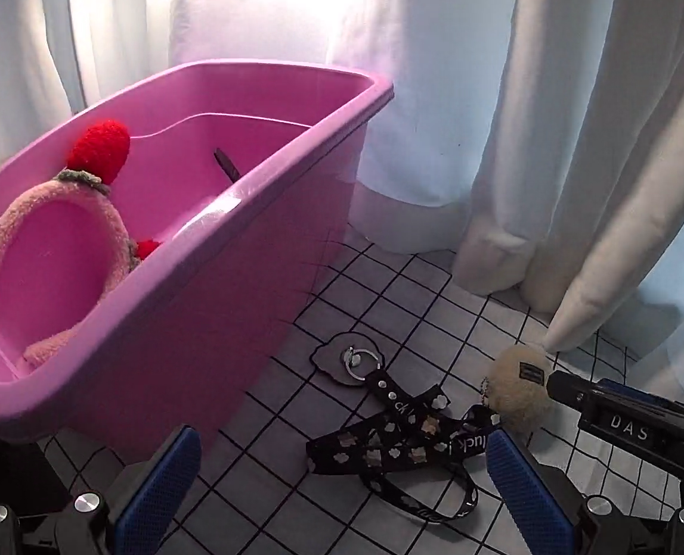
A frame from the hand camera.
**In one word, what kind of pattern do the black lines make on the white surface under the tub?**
Grid

**What's the camera depth reading for the point at column 129, row 356? No need to be exact. Spell it out.**
Twelve centimetres.

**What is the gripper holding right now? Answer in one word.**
Nothing

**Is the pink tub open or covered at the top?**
Open, with no lid

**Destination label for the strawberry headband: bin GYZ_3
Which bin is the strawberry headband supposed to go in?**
The strawberry headband should go in bin GYZ_3.

**distance camera the black strap @ column 392, row 446
No need to be exact. Spell it out.**
Twenty-four centimetres.

**Checking: how far is the point at column 331, row 430 from the point at column 129, row 356? No need to be exact. Spell it out.**
Eighteen centimetres.

**what is distance of the pink tub @ column 201, row 309 to the camera
No need to be exact. Spell it out.**
Sixteen centimetres.

